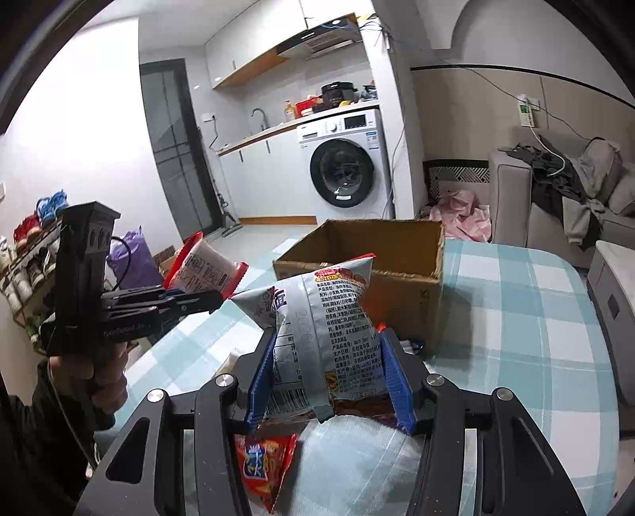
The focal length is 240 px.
### camera to point x=487, y=374 distance pls
(in m)
0.23

### Which one is more distant from the lens: point x=219, y=77 or point x=218, y=385?
point x=219, y=77

### What is the distance between point x=244, y=147 and point x=218, y=385, measured point to point in m?
2.59

### distance from camera to point x=244, y=147 in m?
2.14

### what is distance of point x=207, y=466 to the camera
(in m)
0.04

